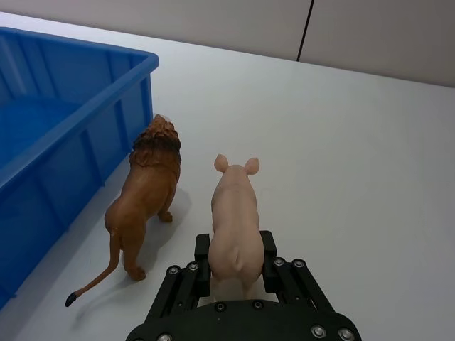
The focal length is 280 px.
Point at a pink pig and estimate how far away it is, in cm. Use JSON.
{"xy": [234, 207], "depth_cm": 16.2}
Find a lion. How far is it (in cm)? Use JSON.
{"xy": [149, 191], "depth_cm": 16.5}
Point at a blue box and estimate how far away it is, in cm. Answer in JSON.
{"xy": [72, 135], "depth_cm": 17.2}
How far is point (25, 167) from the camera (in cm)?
14.3
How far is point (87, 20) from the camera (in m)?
0.528
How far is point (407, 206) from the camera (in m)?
0.250
